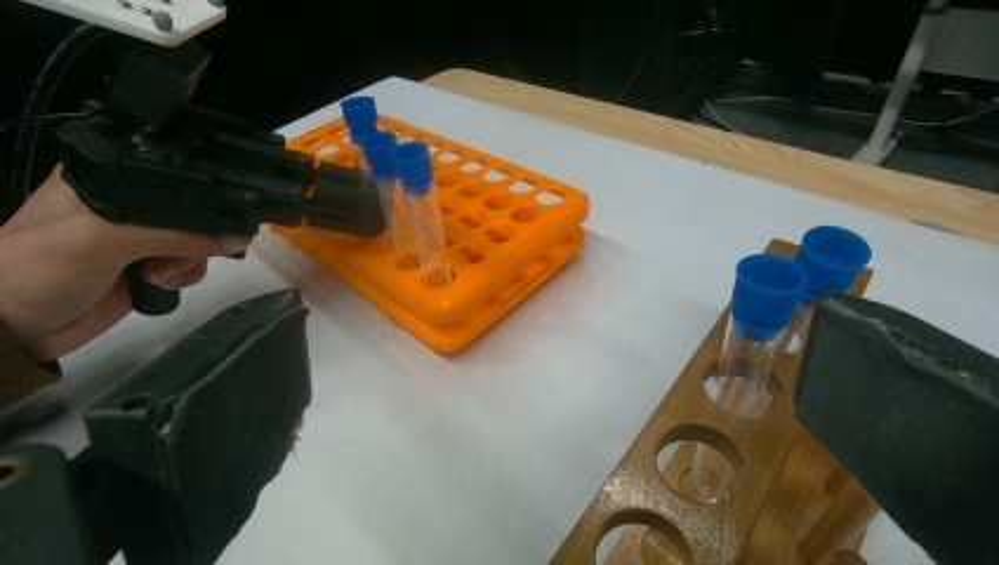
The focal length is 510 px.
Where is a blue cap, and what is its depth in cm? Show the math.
Position in the image: (771, 278)
Edge pixels: (769, 255), (769, 337)
Size in pixels = 337 − 255 = 82 px
True size ≈ 2.1 cm
Distance from the camera = focal length × true size ÷ size in pixels = 510 × 2.1 ÷ 82 = 13.1 cm
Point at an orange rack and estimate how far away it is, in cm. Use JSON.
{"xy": [514, 213], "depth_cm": 29.7}
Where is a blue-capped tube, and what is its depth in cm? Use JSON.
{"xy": [411, 156], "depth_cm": 21.6}
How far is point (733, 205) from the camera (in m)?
0.356
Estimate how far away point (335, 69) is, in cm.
122.3
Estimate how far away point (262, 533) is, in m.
0.222
